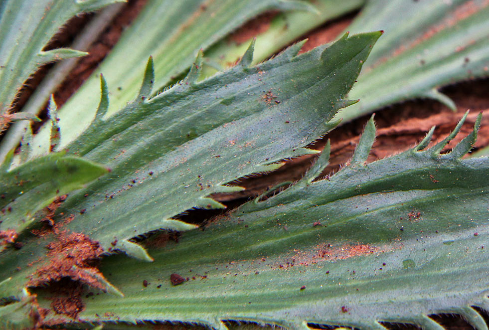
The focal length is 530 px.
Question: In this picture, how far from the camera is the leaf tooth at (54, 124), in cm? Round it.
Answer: That's 8 centimetres.

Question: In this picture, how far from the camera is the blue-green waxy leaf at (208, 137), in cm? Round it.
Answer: That's 9 centimetres.

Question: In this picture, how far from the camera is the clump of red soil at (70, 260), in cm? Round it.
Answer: That's 8 centimetres.

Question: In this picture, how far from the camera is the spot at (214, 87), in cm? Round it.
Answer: That's 9 centimetres.

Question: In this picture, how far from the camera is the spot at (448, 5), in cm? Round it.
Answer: That's 12 centimetres.

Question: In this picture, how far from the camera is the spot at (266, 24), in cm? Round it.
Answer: That's 12 centimetres.

